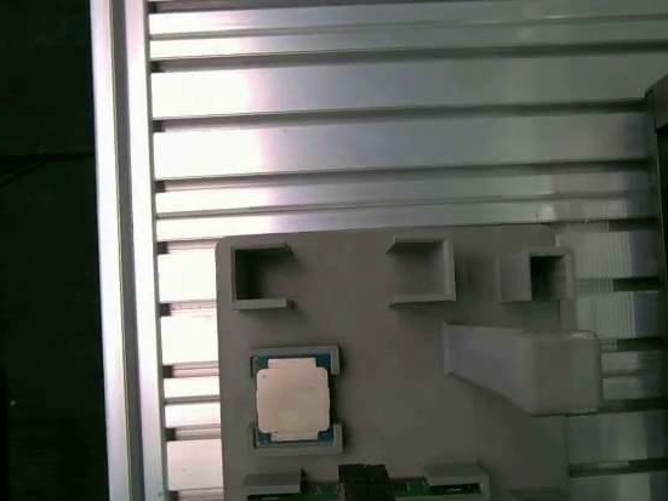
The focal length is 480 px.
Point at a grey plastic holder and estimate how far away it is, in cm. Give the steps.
Position in the image: (546, 370)
Edges: (520, 408), (524, 330)
Size in pixels = sqrt((524 - 520)**2 + (408 - 330)**2) = 78 px
Actual size ~ 2.8 cm
Depth = focal length * actual size / size in pixels = 480 * 2.8 / 78 = 17.2 cm
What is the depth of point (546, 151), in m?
0.316
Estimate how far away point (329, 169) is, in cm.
31.4
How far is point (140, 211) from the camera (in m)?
0.310
